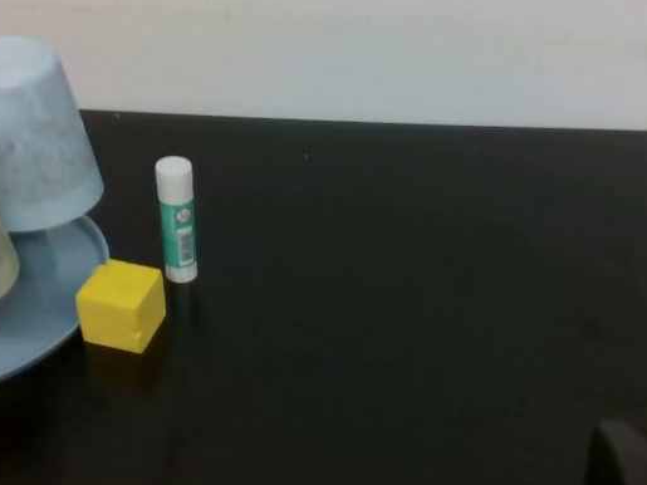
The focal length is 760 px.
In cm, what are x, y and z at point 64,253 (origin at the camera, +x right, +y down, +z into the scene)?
(-15.4, 0.7, 45.6)

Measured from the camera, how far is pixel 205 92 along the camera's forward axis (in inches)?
24.22

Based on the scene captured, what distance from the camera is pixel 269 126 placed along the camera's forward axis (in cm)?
60.1

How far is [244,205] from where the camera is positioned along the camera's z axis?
51.7 centimetres

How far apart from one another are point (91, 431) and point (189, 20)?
0.334m

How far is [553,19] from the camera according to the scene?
1.932ft

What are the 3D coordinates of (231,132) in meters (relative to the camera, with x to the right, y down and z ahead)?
(-0.071, -0.085, 0.589)

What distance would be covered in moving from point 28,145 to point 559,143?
41.6 cm

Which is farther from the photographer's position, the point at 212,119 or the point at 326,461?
the point at 212,119

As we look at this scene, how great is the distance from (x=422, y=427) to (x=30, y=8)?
0.415 m

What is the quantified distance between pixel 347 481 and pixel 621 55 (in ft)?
1.408

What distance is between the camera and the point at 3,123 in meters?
0.348

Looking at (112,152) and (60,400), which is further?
(112,152)

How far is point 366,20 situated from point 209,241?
0.222 m

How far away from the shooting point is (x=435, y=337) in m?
0.432

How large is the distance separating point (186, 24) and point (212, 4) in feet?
0.085

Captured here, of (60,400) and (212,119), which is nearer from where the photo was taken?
(60,400)

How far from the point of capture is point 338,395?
394 mm

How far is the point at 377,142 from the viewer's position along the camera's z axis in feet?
1.951

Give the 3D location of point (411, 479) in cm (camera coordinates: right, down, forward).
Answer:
(4.2, 11.3, 35.8)

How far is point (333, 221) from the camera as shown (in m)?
0.511
